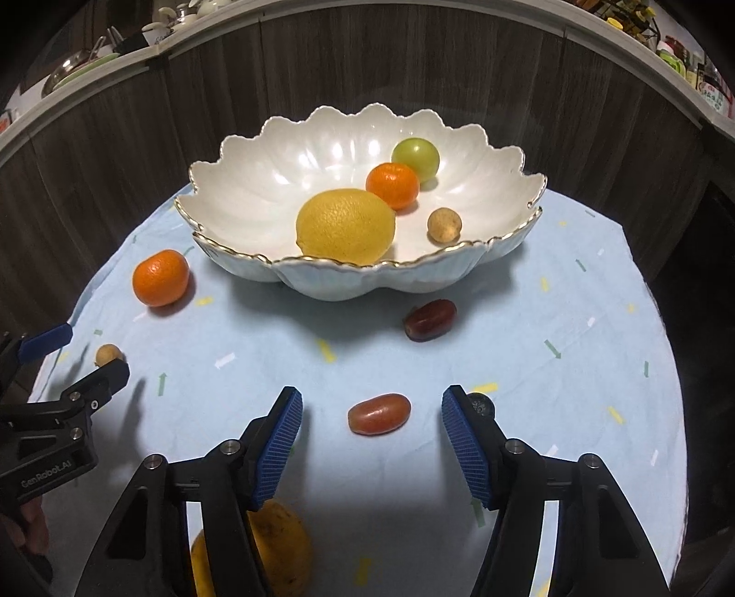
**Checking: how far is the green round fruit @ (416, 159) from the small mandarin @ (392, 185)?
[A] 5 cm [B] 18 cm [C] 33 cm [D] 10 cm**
A

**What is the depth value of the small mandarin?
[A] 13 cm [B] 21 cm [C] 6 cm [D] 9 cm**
B

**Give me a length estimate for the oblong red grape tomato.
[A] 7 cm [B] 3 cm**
B

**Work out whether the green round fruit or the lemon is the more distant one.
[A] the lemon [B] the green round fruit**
B

